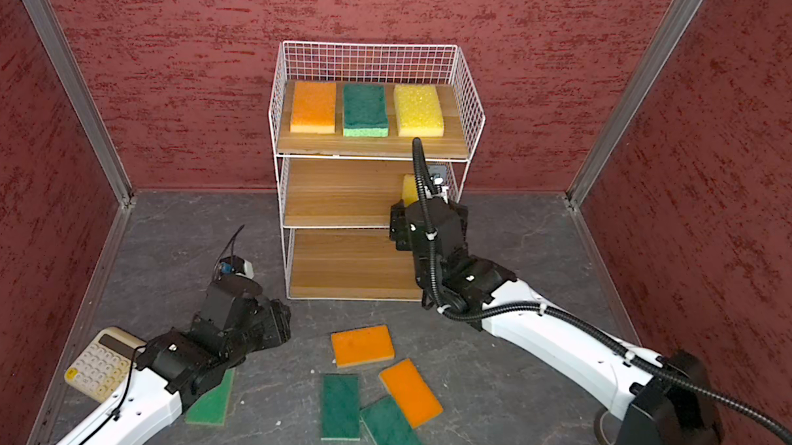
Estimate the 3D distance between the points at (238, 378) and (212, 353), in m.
0.36
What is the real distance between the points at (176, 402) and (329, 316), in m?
0.52
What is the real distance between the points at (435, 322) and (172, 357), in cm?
61.8
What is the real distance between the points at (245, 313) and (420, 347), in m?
0.49
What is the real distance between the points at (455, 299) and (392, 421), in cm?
38.4
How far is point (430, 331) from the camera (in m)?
0.99
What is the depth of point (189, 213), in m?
1.20
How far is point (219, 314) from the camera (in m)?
0.58
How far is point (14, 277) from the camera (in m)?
0.85
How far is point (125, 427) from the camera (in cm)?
47.8
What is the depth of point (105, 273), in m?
1.12
